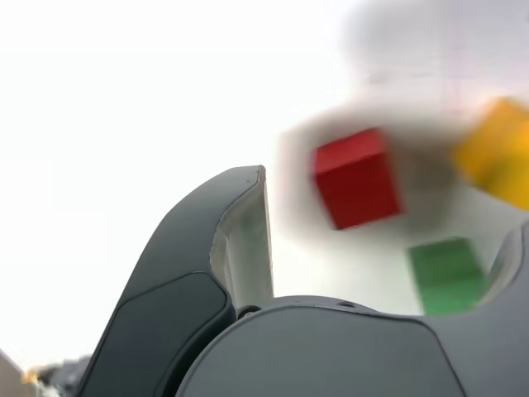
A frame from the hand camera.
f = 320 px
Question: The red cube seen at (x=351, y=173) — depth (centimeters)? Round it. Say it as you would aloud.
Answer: seventeen centimetres

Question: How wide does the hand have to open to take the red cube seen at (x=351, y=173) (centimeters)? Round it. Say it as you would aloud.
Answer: four centimetres

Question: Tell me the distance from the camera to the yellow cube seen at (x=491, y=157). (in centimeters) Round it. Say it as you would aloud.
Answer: sixteen centimetres

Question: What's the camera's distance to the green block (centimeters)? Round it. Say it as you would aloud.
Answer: nineteen centimetres

